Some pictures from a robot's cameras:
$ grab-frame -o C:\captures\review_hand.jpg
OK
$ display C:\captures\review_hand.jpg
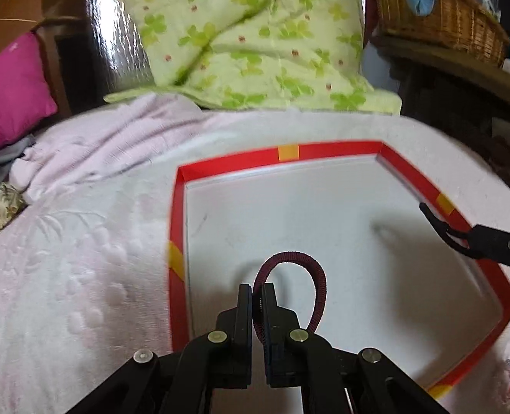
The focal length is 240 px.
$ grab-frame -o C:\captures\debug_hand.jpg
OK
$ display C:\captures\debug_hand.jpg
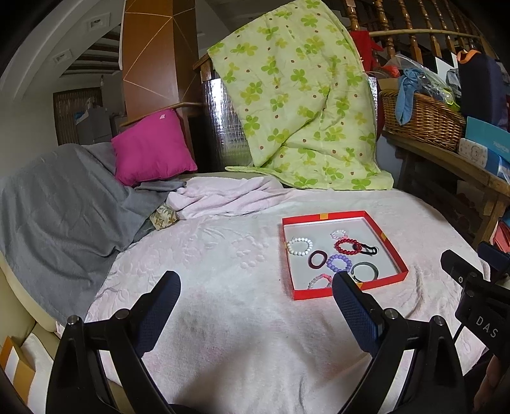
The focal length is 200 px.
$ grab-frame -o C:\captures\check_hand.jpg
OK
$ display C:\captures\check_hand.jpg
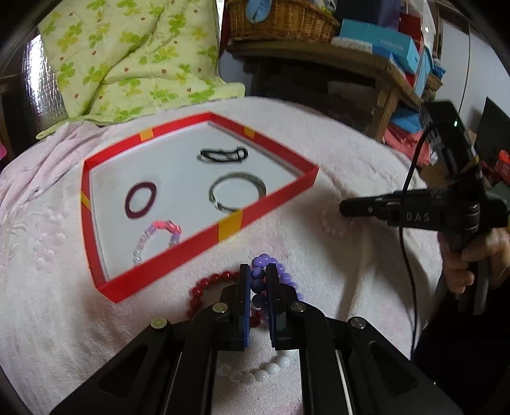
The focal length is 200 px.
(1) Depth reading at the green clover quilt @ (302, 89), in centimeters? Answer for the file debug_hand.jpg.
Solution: ~82.4 centimetres.
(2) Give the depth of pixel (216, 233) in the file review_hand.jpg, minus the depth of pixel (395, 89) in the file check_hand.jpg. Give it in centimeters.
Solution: -23.9 centimetres.
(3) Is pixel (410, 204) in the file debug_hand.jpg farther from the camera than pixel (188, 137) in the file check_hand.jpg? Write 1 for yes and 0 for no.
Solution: 1
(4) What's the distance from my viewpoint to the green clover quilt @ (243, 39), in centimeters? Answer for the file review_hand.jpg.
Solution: ~57.2 centimetres.
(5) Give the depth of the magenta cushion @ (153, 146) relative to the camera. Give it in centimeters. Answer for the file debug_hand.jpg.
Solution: ~74.8 centimetres.
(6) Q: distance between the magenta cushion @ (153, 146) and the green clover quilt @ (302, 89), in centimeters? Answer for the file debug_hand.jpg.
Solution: ~78.5 centimetres.
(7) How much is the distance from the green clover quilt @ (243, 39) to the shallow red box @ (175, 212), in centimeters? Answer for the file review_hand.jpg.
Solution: ~63.1 centimetres.
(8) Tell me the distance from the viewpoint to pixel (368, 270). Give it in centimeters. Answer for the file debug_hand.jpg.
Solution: ~37.2 centimetres.
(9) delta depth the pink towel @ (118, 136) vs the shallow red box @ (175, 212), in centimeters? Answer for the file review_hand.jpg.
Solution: ~14.7 centimetres.
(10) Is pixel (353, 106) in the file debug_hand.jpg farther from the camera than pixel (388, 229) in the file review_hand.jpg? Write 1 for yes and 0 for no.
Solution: 1
